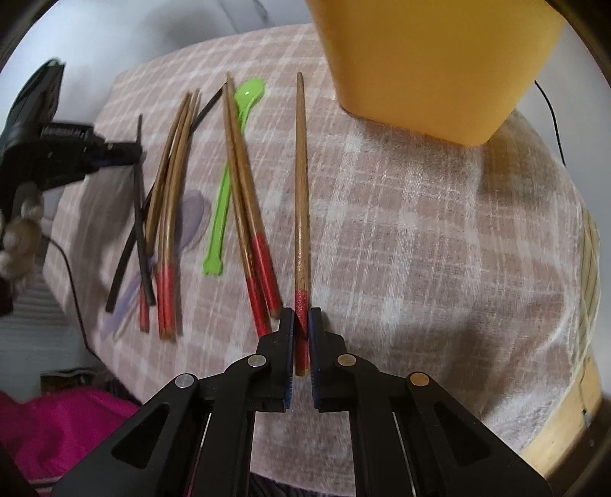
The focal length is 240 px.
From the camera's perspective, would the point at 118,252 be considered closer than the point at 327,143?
No

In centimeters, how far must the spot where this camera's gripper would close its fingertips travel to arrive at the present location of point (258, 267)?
4.1

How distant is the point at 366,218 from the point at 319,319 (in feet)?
0.215

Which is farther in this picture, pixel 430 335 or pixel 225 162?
pixel 225 162

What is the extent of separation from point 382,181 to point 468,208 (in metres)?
0.060

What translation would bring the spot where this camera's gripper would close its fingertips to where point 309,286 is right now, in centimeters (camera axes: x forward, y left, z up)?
(0.6, -0.4, 1.7)

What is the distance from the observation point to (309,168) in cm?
14.8

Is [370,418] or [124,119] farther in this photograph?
[124,119]

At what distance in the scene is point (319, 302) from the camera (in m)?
0.133

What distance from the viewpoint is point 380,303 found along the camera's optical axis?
125mm

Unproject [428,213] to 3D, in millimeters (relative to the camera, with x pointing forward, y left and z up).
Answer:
(125, -77, 24)

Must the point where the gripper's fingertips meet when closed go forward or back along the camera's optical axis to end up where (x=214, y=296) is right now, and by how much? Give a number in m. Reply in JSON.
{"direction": "forward", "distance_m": 0.019}

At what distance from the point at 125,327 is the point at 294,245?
0.569 ft

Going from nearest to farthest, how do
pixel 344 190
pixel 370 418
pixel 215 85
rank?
pixel 370 418 → pixel 344 190 → pixel 215 85

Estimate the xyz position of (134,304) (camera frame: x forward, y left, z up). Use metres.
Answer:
(0.164, 0.145, -0.045)

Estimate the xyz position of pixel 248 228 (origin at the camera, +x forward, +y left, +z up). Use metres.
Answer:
(0.148, 0.034, 0.016)

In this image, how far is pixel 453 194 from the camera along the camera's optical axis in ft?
0.405

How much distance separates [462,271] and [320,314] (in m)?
0.088

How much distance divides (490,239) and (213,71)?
30.4cm

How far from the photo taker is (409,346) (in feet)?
0.385

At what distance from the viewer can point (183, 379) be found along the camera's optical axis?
63mm

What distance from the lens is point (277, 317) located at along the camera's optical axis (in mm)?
133

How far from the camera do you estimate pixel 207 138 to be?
173mm

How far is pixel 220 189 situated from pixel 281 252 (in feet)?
0.222

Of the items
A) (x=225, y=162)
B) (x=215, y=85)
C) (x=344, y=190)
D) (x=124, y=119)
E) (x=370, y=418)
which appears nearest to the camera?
(x=370, y=418)

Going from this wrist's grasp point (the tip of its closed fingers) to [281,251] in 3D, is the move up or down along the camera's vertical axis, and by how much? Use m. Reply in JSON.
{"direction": "up", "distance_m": 0.038}

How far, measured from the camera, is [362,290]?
0.422ft
